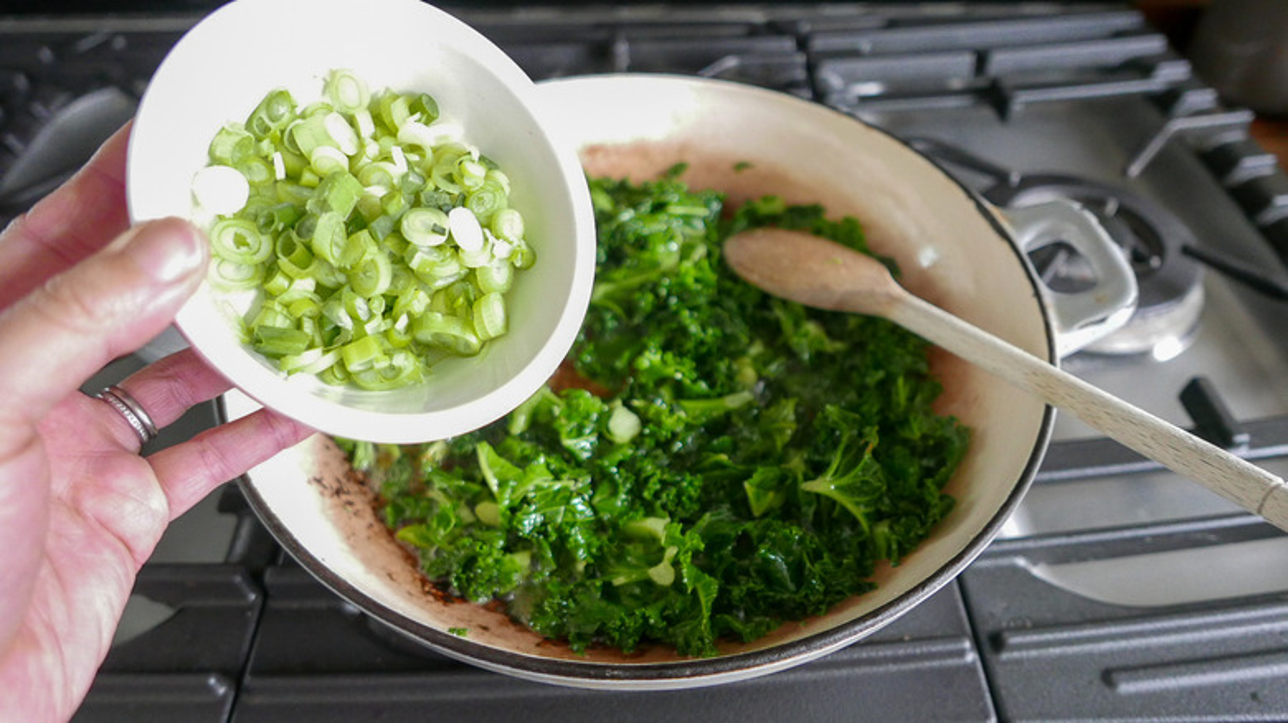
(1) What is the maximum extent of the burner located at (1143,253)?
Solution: approximately 9.5 cm
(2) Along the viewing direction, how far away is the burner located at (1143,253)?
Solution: approximately 45.9 cm
